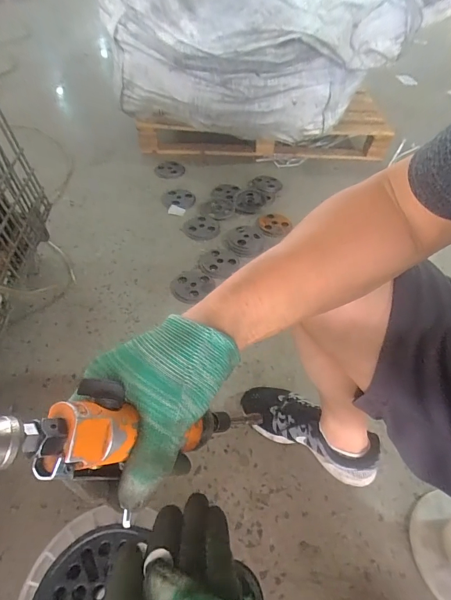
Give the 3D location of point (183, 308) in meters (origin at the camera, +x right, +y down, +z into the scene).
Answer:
(-0.119, 0.024, 0.944)

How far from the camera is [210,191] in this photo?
51.70 inches

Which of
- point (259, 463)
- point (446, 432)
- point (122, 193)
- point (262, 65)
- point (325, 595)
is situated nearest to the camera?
point (446, 432)

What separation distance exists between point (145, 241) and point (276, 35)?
709 mm

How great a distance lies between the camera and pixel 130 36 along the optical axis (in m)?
1.102

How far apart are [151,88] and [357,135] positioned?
84.5cm

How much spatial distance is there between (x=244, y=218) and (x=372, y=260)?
3.033 ft

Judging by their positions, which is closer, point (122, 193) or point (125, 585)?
point (125, 585)

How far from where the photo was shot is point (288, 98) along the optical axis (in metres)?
1.134

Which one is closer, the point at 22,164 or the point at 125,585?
the point at 125,585

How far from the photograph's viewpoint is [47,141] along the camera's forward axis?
1365mm

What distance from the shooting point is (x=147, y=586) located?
0.202 meters

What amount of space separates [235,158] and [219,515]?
4.878ft

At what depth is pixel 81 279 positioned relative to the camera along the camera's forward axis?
95.6cm

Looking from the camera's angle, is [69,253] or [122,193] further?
[122,193]

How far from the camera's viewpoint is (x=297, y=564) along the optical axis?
57.4 cm

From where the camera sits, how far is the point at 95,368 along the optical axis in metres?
0.223

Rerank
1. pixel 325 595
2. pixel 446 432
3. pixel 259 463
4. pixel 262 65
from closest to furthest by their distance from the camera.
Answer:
pixel 446 432
pixel 325 595
pixel 259 463
pixel 262 65

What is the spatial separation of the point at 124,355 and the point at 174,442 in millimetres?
64

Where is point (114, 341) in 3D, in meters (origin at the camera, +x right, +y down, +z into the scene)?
(-0.284, 0.106, 0.851)

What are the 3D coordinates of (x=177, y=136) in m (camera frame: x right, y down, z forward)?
(-0.199, -0.678, 1.381)

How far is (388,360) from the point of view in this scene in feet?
1.248

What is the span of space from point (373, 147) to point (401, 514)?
53.57 inches
